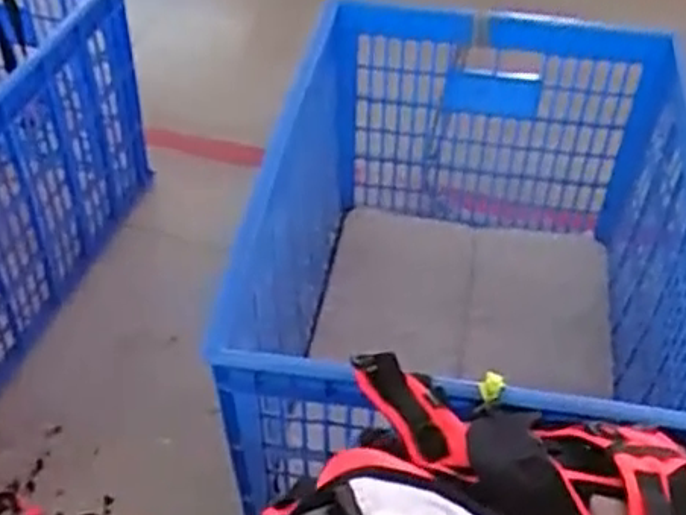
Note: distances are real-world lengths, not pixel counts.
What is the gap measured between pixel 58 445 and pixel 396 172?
0.784m

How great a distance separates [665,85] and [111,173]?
1.024 m

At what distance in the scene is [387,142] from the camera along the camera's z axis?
1.663m

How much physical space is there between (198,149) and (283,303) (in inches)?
24.40

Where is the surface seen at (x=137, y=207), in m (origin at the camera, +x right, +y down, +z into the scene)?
(-0.433, -0.106, 1.871)

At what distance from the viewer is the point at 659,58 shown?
55.06 inches

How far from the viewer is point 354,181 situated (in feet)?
5.746

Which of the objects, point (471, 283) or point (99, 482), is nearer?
point (99, 482)

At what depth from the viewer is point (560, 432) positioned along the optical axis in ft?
2.967

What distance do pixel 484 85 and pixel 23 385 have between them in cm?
94.5

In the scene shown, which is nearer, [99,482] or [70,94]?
[99,482]

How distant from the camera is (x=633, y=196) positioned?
60.58 inches

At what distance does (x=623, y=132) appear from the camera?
5.065ft

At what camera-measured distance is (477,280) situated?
5.132 ft

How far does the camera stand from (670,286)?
129.6 centimetres

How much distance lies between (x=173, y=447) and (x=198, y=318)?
0.746ft

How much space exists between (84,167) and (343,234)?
0.520 metres

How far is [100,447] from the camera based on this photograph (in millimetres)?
1396

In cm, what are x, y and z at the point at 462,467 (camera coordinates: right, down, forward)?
(11.4, 20.0, 83.8)

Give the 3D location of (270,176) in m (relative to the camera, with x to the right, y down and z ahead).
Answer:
(-0.101, -0.113, 1.245)

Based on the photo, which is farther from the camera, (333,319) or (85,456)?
(333,319)
